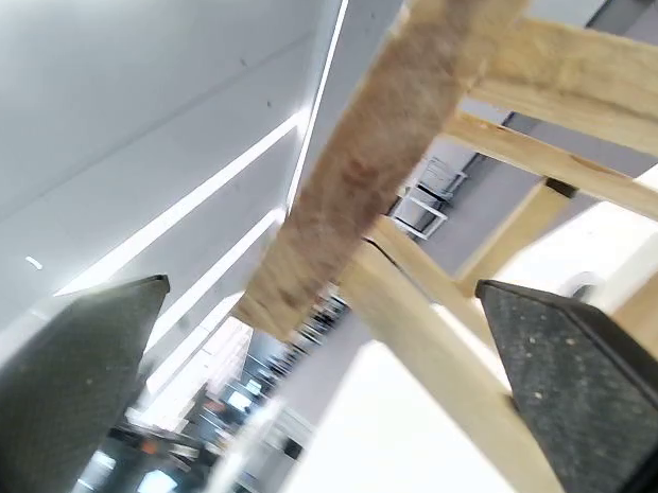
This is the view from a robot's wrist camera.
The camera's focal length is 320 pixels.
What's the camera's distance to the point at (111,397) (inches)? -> 2.7
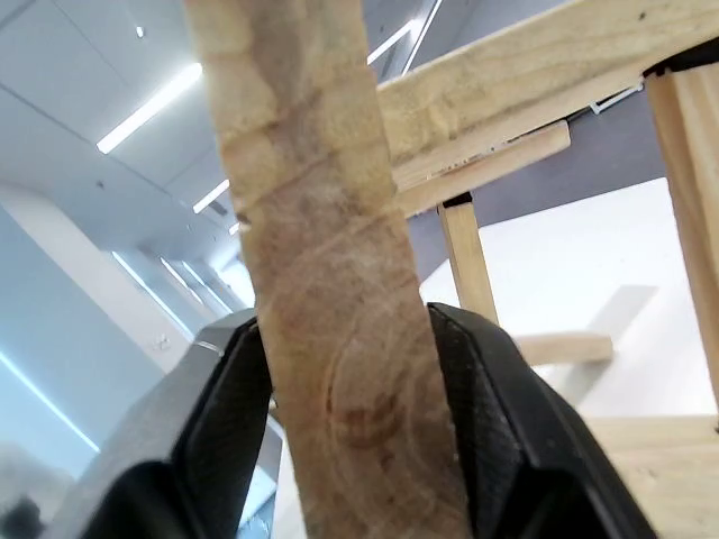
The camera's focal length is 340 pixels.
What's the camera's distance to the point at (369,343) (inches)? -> 2.8
